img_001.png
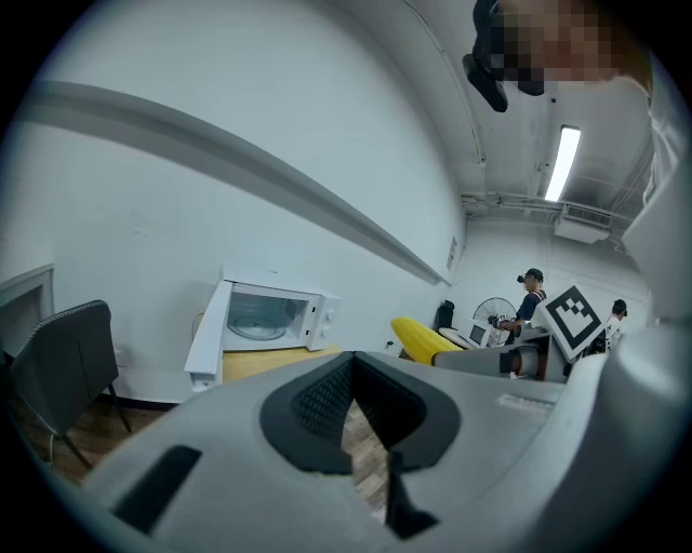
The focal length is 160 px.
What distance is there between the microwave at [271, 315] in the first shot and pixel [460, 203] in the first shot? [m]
3.43 m
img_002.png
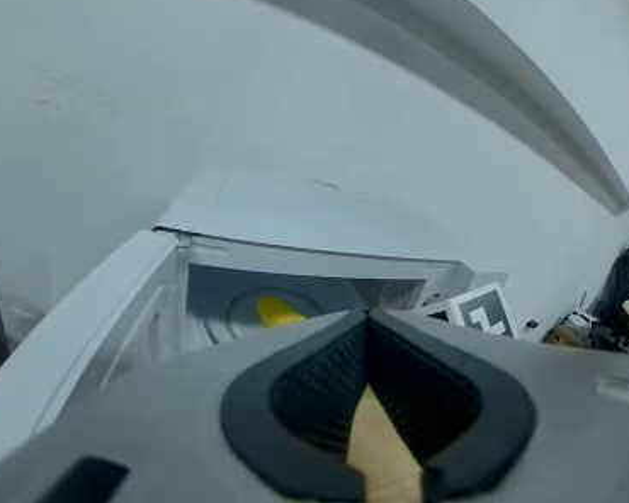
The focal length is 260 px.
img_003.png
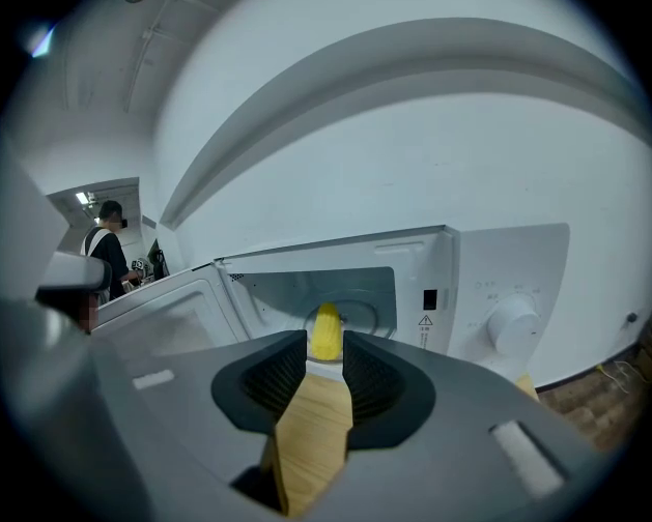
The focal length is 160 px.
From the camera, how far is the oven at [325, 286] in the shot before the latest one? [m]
0.57 m
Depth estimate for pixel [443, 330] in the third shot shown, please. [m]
0.11 m
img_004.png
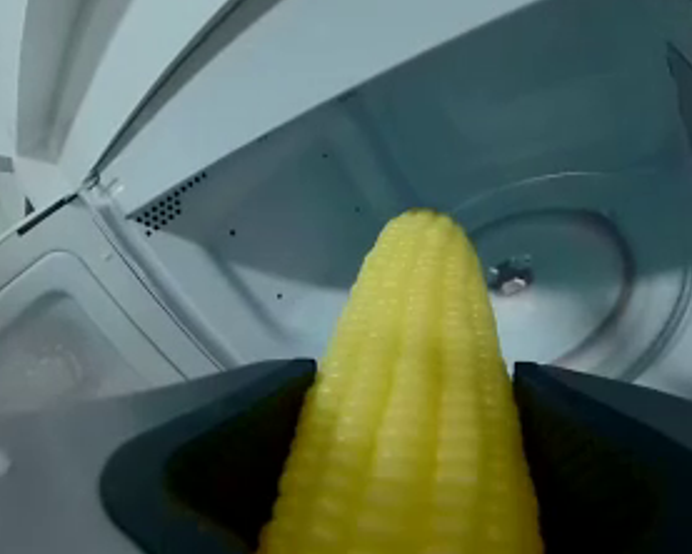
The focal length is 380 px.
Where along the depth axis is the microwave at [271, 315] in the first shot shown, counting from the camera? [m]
0.76 m
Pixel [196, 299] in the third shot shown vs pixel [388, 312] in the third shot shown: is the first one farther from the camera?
No
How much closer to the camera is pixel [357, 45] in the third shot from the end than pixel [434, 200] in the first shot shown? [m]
1.26 m
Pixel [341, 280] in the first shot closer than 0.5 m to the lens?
No
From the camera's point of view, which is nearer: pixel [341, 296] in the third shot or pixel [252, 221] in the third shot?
Pixel [341, 296] in the third shot
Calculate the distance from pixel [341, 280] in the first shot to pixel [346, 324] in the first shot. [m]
0.41 m
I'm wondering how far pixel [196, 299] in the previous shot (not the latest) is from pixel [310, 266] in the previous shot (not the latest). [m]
0.22 m
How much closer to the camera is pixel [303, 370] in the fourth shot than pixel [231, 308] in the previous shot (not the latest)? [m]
0.18 m
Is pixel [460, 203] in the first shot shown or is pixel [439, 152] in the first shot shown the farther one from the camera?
Pixel [460, 203] in the first shot shown
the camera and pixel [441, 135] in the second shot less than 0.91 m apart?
Yes
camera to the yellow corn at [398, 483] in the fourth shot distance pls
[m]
0.07 m
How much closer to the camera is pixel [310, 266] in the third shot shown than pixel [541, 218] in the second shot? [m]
0.77 m
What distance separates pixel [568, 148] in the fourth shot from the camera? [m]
0.28 m
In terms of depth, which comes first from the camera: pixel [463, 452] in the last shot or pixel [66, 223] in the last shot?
Pixel [463, 452] in the last shot
